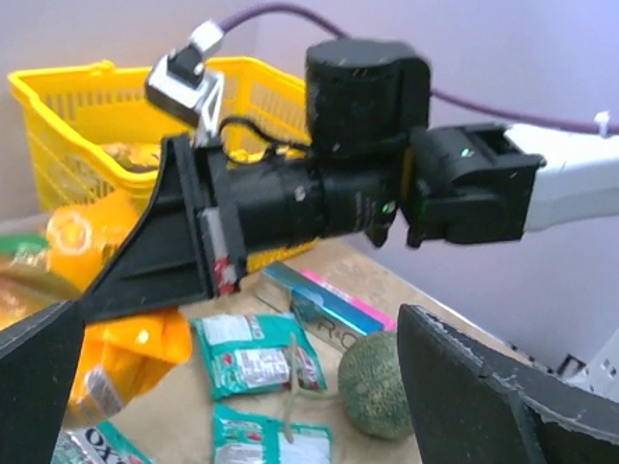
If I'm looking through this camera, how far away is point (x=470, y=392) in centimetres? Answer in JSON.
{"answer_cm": 10.0}
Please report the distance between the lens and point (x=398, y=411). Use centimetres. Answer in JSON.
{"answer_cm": 58.6}
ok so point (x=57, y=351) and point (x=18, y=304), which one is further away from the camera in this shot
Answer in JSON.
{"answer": "point (x=18, y=304)"}
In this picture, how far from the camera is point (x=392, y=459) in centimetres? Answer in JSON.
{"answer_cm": 63.1}
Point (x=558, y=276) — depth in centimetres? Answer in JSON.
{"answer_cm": 83.4}
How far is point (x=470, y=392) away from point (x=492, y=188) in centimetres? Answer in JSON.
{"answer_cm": 25.5}
